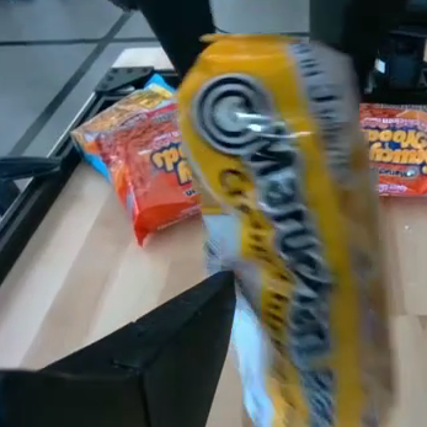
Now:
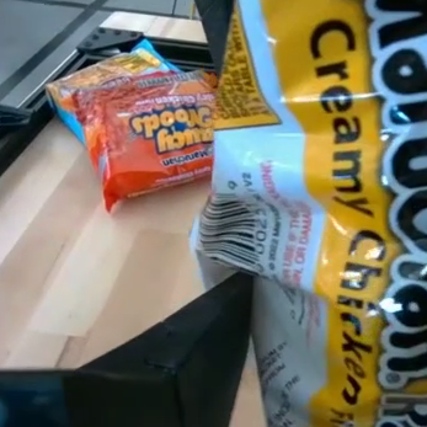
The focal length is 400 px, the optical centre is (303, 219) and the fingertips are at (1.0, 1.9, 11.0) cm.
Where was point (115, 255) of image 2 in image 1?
[151, 289]
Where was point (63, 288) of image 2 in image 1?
[108, 325]
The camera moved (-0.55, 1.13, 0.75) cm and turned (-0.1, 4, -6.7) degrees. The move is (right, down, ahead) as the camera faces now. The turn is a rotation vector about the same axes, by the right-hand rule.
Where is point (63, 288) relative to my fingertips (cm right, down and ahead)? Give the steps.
Same point in image 1: (108, 325)
Lens distortion: small
With the camera's turn undone = (108, 325) rotated by (0.1, -4, 6.7) degrees = (61, 302)
Shift in y = 302 - 288 = 14 px
Pixels from centre = 302 - 219 = 83 px
Depth = (focal length * move down - pixels from centre * move ahead) / shift = (400 * 1.13 - 83 * 0.75) / 14 = (452 - 62.25) / 14 = 389.75 / 14 = 27.8 cm
Right of the camera ≈ -16.8 cm
Down from the camera ≈ 4.9 cm
Offset = (right, down, depth) - fingertips = (-16.8, 4.9, 27.8) - (1.0, 1.9, 11.0) = (-17.8, 3.0, 16.8) cm
Would closing now pinch that exact spot? no
